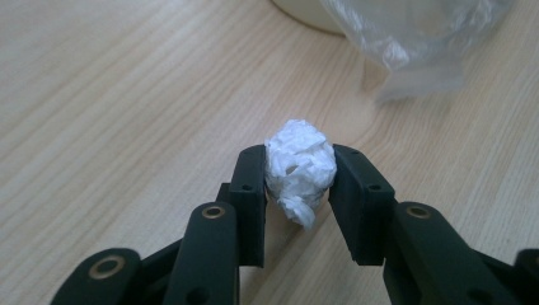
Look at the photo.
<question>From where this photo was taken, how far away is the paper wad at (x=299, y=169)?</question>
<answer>It's roughly 3.5 inches from the lens.</answer>
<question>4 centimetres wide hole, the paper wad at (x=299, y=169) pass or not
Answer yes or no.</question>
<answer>Yes</answer>
